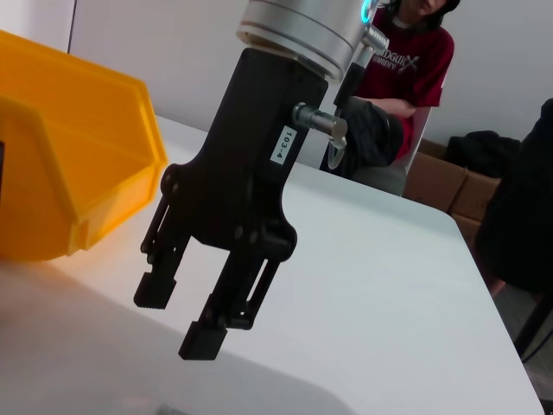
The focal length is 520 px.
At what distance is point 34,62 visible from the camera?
44.6 centimetres

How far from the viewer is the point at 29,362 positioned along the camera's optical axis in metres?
0.299

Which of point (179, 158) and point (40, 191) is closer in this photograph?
point (40, 191)

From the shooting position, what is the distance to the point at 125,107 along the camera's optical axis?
1.450 feet

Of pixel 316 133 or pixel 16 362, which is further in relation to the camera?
pixel 316 133

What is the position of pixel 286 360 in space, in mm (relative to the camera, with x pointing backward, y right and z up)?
(-365, 11, -104)

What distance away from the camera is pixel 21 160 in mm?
329

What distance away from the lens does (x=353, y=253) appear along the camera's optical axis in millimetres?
548

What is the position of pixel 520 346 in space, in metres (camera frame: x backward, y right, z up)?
(-1.540, 0.723, -0.394)

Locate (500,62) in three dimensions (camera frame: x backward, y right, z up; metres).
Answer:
(-2.655, 1.147, 0.737)

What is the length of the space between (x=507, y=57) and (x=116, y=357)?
9.117ft

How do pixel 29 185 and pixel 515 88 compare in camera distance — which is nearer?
pixel 29 185

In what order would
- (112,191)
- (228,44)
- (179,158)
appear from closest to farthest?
(112,191), (179,158), (228,44)

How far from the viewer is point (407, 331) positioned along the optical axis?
445 millimetres

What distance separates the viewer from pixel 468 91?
2721mm

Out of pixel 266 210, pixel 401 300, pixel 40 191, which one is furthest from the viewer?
pixel 401 300

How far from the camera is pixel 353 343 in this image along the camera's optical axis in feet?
1.334

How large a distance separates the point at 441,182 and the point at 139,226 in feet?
7.542

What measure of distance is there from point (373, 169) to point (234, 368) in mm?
1823

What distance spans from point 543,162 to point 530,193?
0.269 feet

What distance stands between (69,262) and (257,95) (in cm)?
22.7

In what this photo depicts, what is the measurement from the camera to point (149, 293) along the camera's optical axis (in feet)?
0.907

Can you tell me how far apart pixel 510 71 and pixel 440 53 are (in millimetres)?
740
